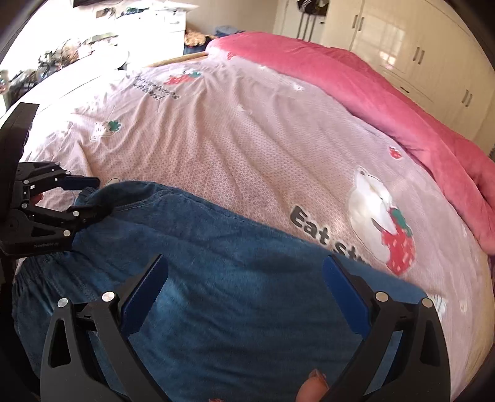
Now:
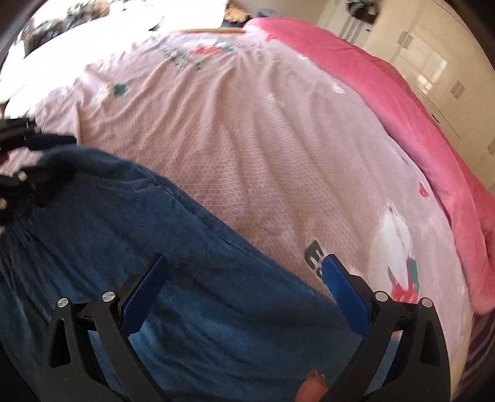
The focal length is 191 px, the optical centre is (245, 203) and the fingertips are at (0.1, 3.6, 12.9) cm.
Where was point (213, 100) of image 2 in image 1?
[193, 120]
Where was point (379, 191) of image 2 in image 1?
[348, 161]
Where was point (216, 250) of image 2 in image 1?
[219, 221]
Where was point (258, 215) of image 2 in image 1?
[246, 195]
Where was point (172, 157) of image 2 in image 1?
[171, 168]
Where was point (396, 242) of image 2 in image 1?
[373, 197]
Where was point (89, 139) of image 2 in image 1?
[99, 168]
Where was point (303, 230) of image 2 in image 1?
[286, 200]
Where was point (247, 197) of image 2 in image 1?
[235, 184]
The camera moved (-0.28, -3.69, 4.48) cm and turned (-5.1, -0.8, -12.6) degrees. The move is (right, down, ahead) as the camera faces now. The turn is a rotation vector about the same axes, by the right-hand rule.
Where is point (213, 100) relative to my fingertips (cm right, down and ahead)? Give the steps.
Match in image 1: (193, 120)
Lens distortion: too large to triangulate
Depth ≈ 22.8 cm
Right of the camera ≈ -4.4 cm
Down from the camera ≈ -14.0 cm
From the fingertips = (right, down, depth) − fingertips = (-4.4, -14.0, 22.8) − (0.1, 3.6, 12.9) = (-4.5, -17.6, 9.9) cm
Between the fingers? no
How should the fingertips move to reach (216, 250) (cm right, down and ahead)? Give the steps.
Match in image 1: (219, 221)
Lens distortion: small
Corrected for the turn = (219, 221) rotated by (5.1, 0.8, 12.6) degrees = (220, 198)
Shift in y = 198 − 250 = -52 px
Pixels from centre = 198 − 203 = -5 px
Depth = (focal length × move down − pixels from centre × move ahead) ÷ shift = (191 × (-3.69) − (-5) × 4.48) ÷ (-52) = (-704.79 − (-22.4)) ÷ (-52) = -682.39 ÷ (-52) = 13.1 cm
Right of the camera = (x − centre x) × depth ÷ focal length = (216 − 245) × 13.1 ÷ 191 = -2.0 cm
Down from the camera = (y − centre y) × depth ÷ focal length = (250 − 203) × 13.1 ÷ 191 = 3.2 cm
From the fingertips = (right, down, depth) − fingertips = (-2.0, 3.2, 13.1) − (0.1, 3.6, 12.9) = (-2.1, -0.4, 0.2) cm
Between the fingers? maybe
